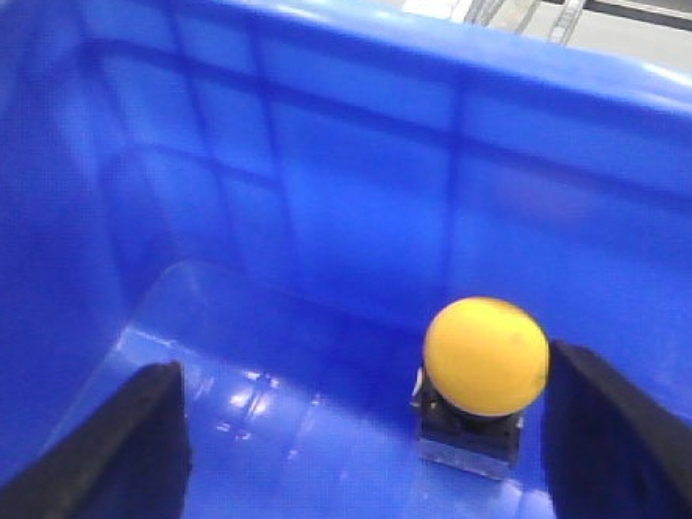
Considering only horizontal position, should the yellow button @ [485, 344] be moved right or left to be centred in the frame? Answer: left
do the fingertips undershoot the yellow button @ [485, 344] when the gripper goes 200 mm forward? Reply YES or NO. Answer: NO
